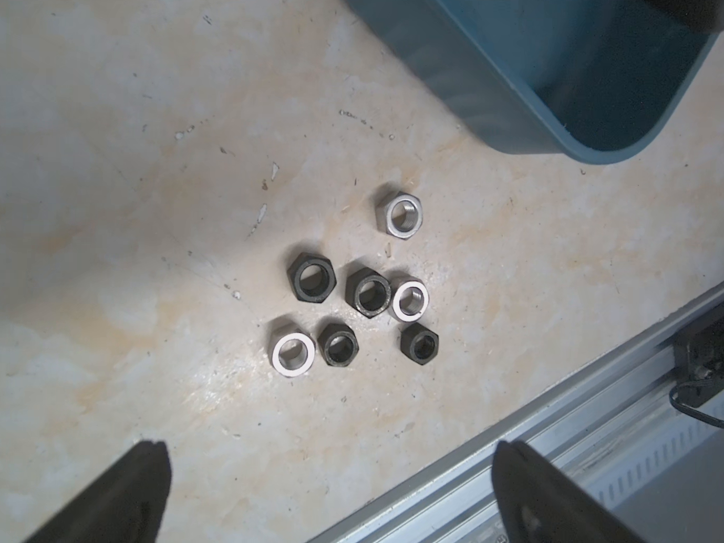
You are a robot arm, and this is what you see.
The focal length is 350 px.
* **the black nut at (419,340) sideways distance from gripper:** 6 cm right
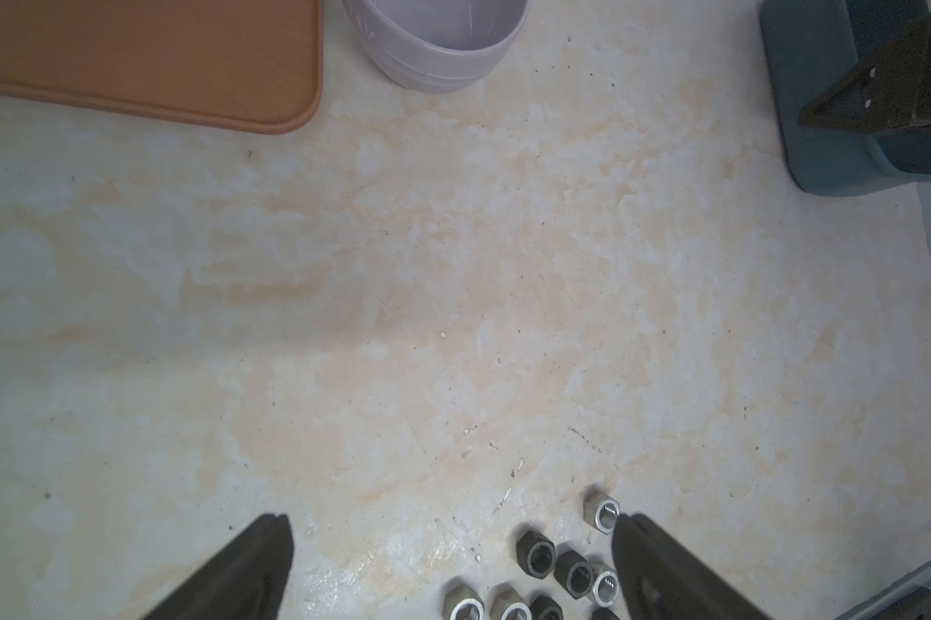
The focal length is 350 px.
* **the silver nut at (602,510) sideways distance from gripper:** 12 cm right
